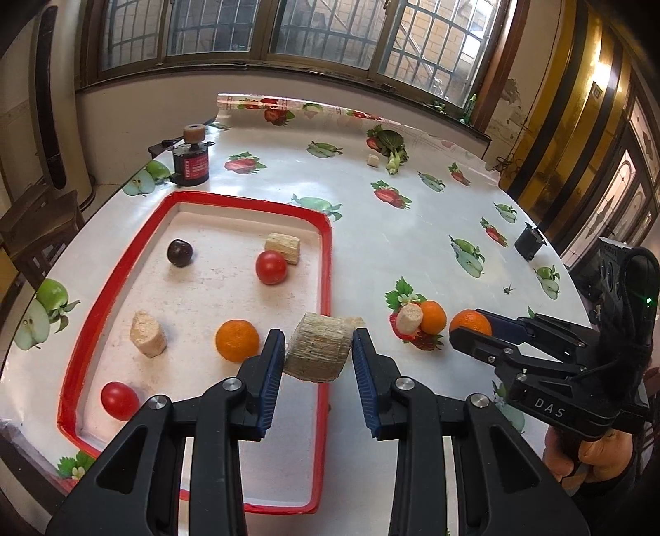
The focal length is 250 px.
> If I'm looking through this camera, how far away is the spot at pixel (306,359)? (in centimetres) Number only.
11.2
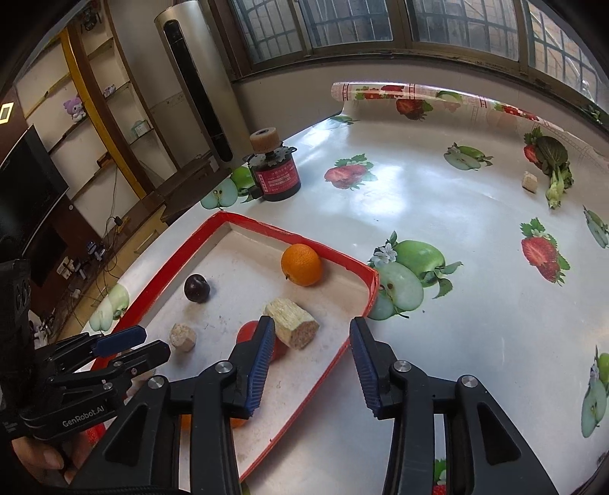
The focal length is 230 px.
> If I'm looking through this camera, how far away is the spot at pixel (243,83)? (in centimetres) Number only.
140.7
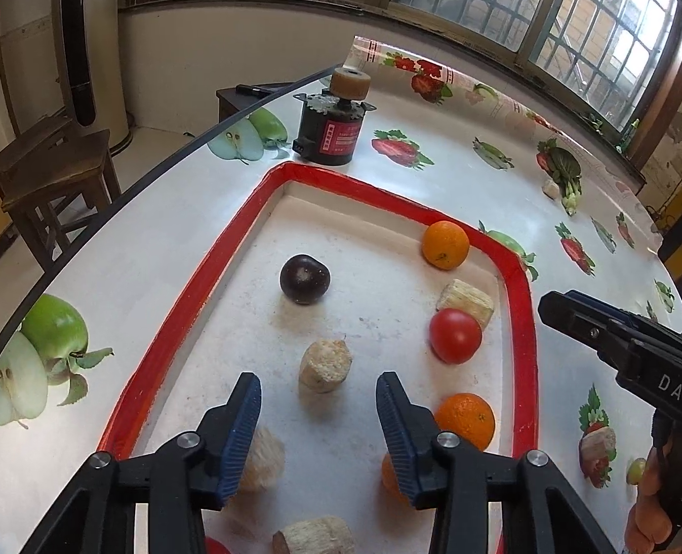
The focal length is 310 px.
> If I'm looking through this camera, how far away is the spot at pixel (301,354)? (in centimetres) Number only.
16.4
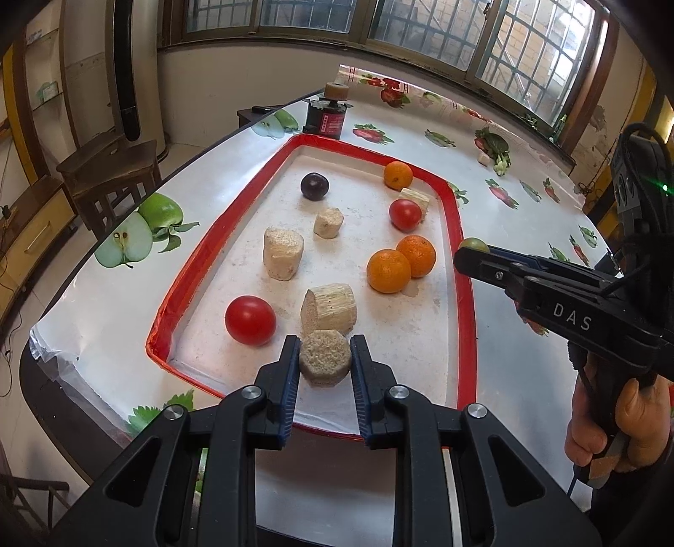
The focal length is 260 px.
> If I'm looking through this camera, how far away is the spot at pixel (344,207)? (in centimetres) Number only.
25.8
